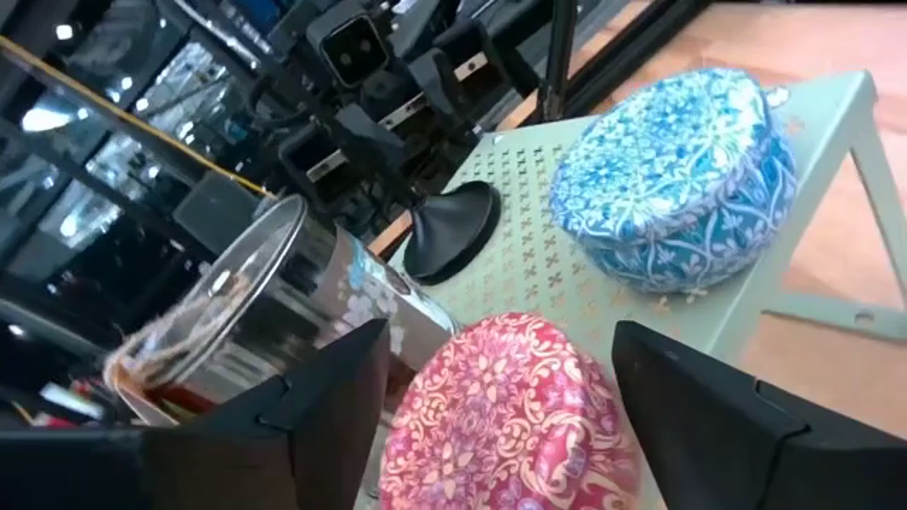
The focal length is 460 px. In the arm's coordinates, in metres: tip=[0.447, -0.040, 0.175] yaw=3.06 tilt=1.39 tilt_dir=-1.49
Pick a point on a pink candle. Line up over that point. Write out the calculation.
Pink candle: pixel (496, 404)
Going straight down, the gripper lands at: (510, 349)
Error right in the picture ≈ -0.006 m
Error up in the picture ≈ -0.013 m
Picture right, in the arm's axes = (cos(yaw), sin(yaw)) = (cos(3.06), sin(3.06)) = (-0.997, 0.082)
Picture up, in the arm's axes = (-sin(yaw), cos(yaw)) = (-0.082, -0.997)
Move = error right × picture right + error up × picture up = -0.006 × (-0.997, 0.082) + (-0.013) × (-0.082, -0.997) = (0.007, 0.012) m
New position = tip + move = (0.447, -0.040) + (0.007, 0.012) = (0.454, -0.028) m
Length of the move = √(0.007² + 0.012²) = 0.014 m
Lined up already (within 0.02 m)? 0.014 < 0.02, so yes
